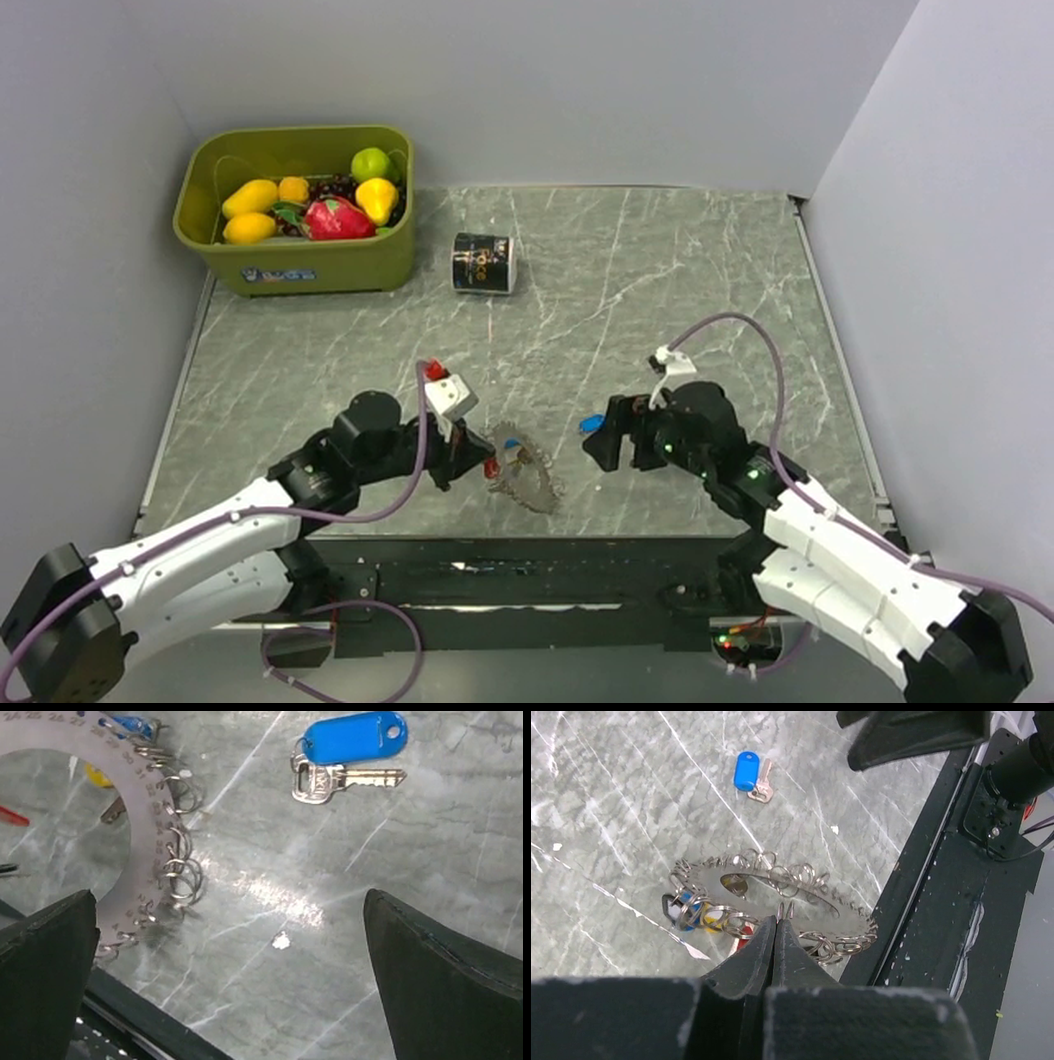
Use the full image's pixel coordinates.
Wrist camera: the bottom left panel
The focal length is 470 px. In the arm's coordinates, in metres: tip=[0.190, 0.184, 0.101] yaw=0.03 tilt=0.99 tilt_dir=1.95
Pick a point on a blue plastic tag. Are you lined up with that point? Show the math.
Blue plastic tag: pixel (350, 750)
Spot straight below the gripper: (324, 885)
Error right in the image ~ 0.015 m
Error up in the image ~ 0.064 m
Image right, in the arm's axes = (cos(yaw), sin(yaw)) = (cos(0.03), sin(0.03)) = (1.000, 0.030)
Image up, in the arm's axes = (-sin(yaw), cos(yaw)) = (-0.030, 1.000)
Move = error right * image right + error up * image up = 0.015 * (1.000, 0.030) + 0.064 * (-0.030, 1.000) = (0.013, 0.064) m
Target = tip + move = (0.190, 0.184) + (0.013, 0.064) = (0.203, 0.248) m
Distance to move = sqrt(0.013**2 + 0.064**2) = 0.065 m
Lined up (within 0.02 m)? 0.065 >= 0.02, so no
